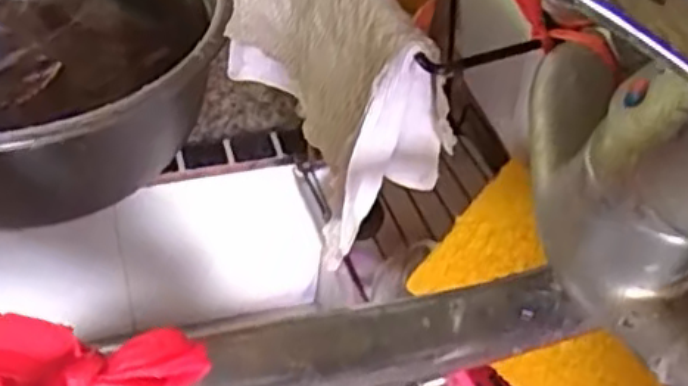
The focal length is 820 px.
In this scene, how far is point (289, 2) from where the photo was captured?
1.490 ft

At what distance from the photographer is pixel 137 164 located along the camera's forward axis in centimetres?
61.5

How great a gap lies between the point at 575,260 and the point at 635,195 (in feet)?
0.13

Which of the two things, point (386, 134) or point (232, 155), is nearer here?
point (386, 134)

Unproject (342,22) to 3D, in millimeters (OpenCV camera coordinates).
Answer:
(-1, -79, 378)

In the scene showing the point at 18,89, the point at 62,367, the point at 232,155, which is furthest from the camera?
the point at 232,155

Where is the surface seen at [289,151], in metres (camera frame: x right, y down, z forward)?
(-0.045, -0.035, 0.681)

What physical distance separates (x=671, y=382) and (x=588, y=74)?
11.1cm

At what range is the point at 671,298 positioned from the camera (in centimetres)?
24.7

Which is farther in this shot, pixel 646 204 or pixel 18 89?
pixel 18 89

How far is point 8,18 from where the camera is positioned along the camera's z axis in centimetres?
66.0

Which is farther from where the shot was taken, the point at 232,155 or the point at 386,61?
the point at 232,155

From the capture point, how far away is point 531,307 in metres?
0.29

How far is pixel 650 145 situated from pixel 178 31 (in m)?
0.50

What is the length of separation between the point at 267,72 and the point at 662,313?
299 millimetres

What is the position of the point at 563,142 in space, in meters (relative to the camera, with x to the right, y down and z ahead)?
(0.072, -0.017, 0.281)

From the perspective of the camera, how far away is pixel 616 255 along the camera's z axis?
0.791ft

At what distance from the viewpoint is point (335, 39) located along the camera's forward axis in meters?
0.39

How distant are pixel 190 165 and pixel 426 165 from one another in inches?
12.41

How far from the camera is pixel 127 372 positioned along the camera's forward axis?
0.21 metres

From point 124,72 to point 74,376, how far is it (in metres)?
0.46

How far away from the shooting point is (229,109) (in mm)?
717

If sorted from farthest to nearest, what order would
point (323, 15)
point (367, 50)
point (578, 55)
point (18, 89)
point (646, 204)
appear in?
point (18, 89)
point (323, 15)
point (367, 50)
point (578, 55)
point (646, 204)
